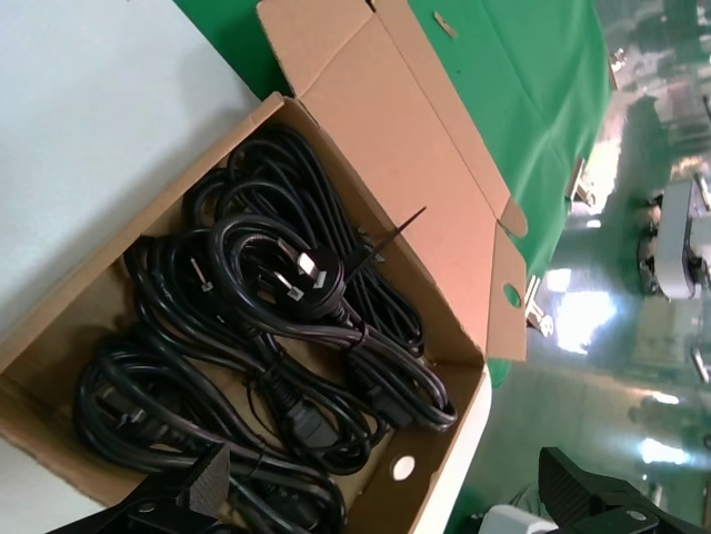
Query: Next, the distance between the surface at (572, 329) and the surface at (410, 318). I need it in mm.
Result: 2352 millimeters.
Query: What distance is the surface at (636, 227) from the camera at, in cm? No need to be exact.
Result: 302 centimeters.
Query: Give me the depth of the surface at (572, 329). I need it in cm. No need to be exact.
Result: 236 centimeters.
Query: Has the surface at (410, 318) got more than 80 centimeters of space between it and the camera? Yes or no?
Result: No.
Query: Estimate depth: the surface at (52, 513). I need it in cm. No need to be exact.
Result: 20 centimeters.
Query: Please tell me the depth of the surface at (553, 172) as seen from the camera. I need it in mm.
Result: 560 millimeters.
